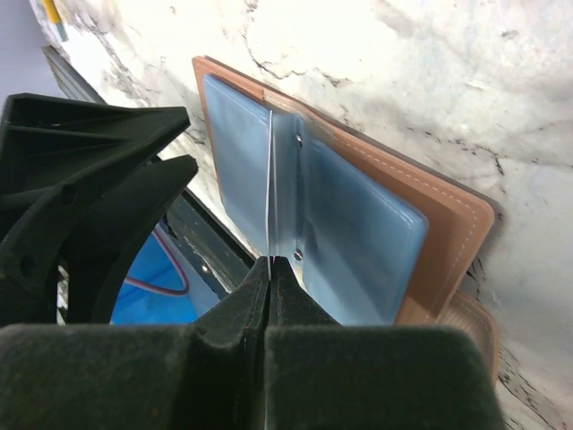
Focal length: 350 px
- Tell me the distance between the spot at pixel <520, 44> and the spot at pixel <286, 66>. Give it in cm. Tell me briefly.
- Around 8.3 centimeters.
- Which is closer to the camera if you compare the spot at pixel <286, 66> and the spot at pixel <374, 200>? Tell me briefly.
- the spot at pixel <374, 200>
- Give the depth of the spot at pixel <479, 270> relative to the camera. Give it in cm. Tell me briefly.
- Maybe 11.2 centimeters.
- If I'm looking through this camera, how far away is the spot at pixel <53, 21> (cm)? Tell me briefly.
- I'd say 38.4 centimeters.
- What is the depth value of the spot at pixel <185, 340> (cm)? Tell me briefly.
- Its depth is about 3.5 centimeters.
- Less than 5 centimeters between the lens and the spot at pixel <520, 44>? (yes/no)
- No
- For this image, determine the depth of the spot at pixel <175, 165>. Give it in cm. Tell me briefly.
- That's 21.8 centimeters.
